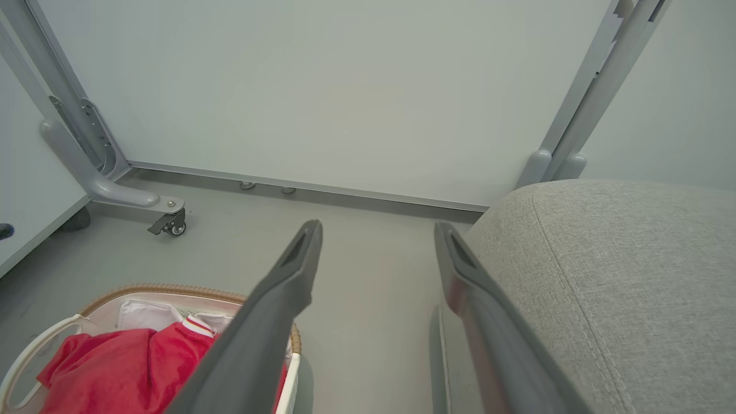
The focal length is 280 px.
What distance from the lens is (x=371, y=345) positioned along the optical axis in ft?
1.538

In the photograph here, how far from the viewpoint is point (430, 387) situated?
42.7 cm

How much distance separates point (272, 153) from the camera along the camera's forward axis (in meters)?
0.606

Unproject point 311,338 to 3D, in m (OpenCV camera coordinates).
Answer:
(-0.095, 0.223, 0.471)

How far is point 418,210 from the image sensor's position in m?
0.716

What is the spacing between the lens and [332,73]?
481mm

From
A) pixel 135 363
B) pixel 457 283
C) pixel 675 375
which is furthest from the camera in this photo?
pixel 135 363

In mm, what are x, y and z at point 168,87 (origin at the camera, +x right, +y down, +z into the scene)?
(-389, -231, 534)

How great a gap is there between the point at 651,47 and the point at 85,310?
2.808 ft

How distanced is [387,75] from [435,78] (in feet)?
0.264

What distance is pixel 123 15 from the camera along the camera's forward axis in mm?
452

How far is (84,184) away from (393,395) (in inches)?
28.09

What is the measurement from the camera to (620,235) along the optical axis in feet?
0.712

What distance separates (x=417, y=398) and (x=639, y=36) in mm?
625

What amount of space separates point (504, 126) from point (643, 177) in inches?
11.95

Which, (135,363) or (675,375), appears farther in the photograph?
(135,363)

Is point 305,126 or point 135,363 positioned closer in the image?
point 135,363

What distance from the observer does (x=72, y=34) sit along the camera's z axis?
481 millimetres

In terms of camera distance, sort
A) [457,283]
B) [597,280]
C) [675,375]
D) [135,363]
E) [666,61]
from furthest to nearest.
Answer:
[666,61], [135,363], [597,280], [675,375], [457,283]

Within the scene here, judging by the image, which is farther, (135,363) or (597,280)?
(135,363)

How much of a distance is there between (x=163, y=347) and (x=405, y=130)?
49.3 cm

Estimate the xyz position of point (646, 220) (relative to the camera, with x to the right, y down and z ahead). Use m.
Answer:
(0.228, 0.012, 0.224)

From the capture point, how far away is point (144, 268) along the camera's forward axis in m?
0.551
